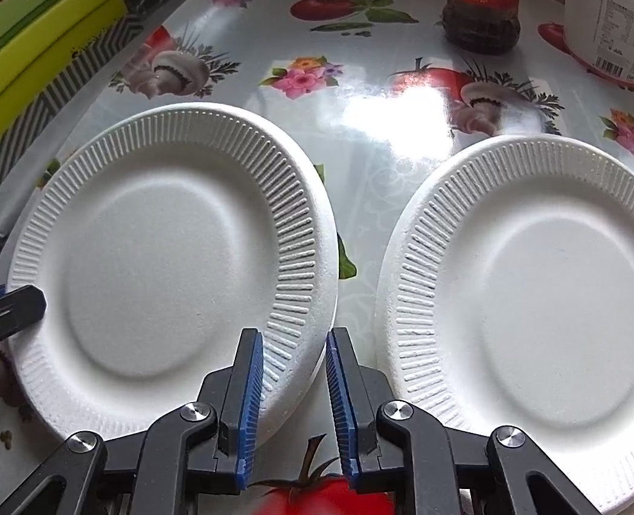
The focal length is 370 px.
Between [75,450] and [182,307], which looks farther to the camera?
[182,307]

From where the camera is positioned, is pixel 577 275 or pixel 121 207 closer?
pixel 577 275

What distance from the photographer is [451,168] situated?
153mm

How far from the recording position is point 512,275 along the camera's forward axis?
0.470 ft

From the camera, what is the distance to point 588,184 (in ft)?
0.483

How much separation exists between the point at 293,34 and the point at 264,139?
7.56 inches

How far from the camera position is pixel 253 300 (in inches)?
5.64

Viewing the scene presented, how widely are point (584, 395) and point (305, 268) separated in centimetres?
13.1

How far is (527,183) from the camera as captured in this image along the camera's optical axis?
153mm

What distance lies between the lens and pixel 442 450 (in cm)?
6.7

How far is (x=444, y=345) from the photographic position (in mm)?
133

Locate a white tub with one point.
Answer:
[616,15]

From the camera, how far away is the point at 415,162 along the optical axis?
0.191 metres

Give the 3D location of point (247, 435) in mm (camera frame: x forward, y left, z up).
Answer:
(76, 15, -40)

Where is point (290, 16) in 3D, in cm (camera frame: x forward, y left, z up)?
(30.9, 2.3, 23.6)

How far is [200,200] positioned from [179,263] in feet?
0.106

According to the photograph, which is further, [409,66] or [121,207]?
[409,66]

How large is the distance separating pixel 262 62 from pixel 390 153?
148 mm

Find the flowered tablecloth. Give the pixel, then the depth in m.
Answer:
[410, 104], 0.215 m
